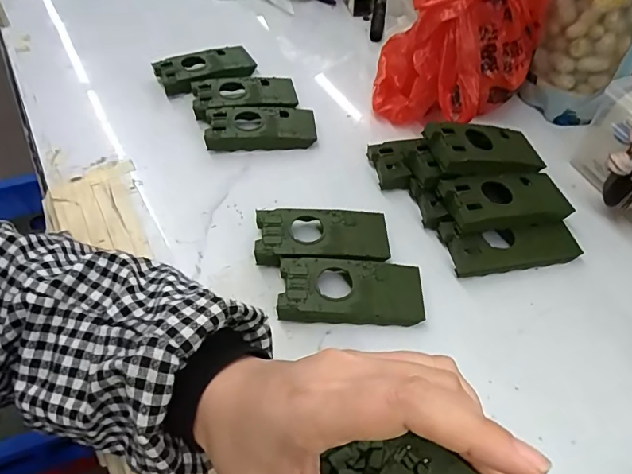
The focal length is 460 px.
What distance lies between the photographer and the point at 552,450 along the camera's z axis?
0.285 m

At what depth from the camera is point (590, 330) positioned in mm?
333

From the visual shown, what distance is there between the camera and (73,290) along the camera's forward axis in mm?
266

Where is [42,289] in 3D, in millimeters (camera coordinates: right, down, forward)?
(-153, 29, 256)

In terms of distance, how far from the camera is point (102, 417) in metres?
0.236

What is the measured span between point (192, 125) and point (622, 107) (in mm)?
380

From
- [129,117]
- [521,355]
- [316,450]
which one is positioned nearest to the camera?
[316,450]

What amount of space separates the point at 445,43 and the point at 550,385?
0.916 ft

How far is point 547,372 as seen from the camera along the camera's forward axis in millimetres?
315

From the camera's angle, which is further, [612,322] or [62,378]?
[612,322]

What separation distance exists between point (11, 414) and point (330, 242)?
41.6 cm

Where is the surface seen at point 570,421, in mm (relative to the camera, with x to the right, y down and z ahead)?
(164, 119, 296)

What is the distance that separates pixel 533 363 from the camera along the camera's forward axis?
31.9cm

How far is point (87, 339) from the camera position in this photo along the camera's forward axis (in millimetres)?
251

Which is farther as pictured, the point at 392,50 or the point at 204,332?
the point at 392,50

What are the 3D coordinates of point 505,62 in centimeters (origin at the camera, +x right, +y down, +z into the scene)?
(17.3, -15.9, 41.7)

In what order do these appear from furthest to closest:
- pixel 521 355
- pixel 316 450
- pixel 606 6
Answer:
1. pixel 606 6
2. pixel 521 355
3. pixel 316 450

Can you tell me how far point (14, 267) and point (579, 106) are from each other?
0.499m

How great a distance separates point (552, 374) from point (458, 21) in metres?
0.280

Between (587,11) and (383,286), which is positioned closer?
(383,286)

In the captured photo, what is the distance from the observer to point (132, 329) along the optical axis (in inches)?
9.17

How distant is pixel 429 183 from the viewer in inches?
14.71

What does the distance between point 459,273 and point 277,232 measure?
0.143 meters
